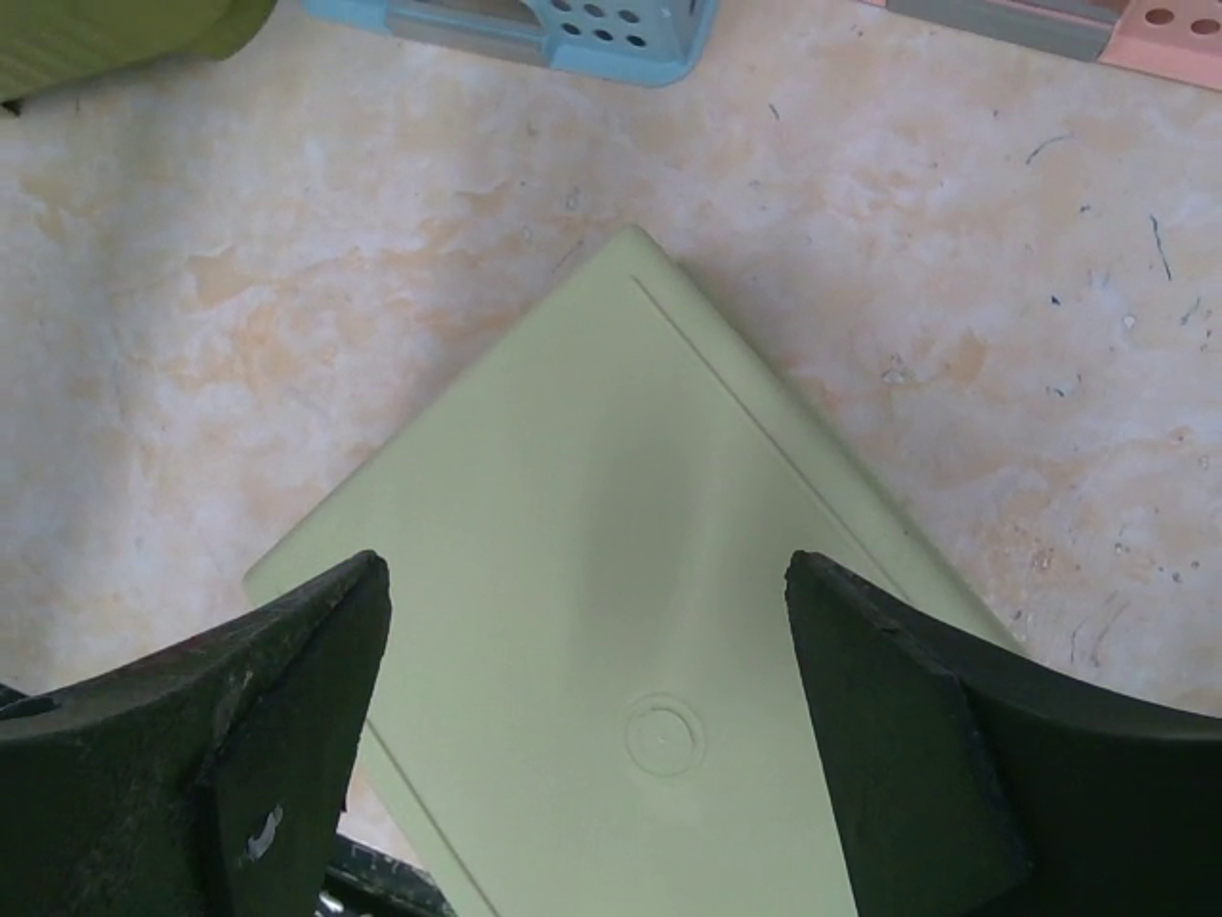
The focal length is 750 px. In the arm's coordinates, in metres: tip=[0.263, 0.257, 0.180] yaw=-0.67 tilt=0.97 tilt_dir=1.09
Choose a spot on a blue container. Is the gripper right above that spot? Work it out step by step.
Blue container: pixel (646, 42)
Spot straight below the gripper: (667, 551)
Gap right in the picture ≈ -0.017 m
Gap up in the picture ≈ 0.200 m
Picture right, in the arm's axes = (cos(yaw), sin(yaw)) = (cos(-0.67), sin(-0.67)) = (0.784, -0.621)
Picture up, in the arm's axes = (-sin(yaw), cos(yaw)) = (0.621, 0.784)
Move = gap right · picture right + gap up · picture up = -0.017 · (0.784, -0.621) + 0.200 · (0.621, 0.784) = (0.111, 0.167) m
Target = tip + move = (0.263, 0.257) + (0.111, 0.167) = (0.374, 0.424) m
Distance to move = √(0.111² + 0.167²) = 0.201 m
Lined up (within 0.02 m)? 0.201 ≥ 0.02, so no
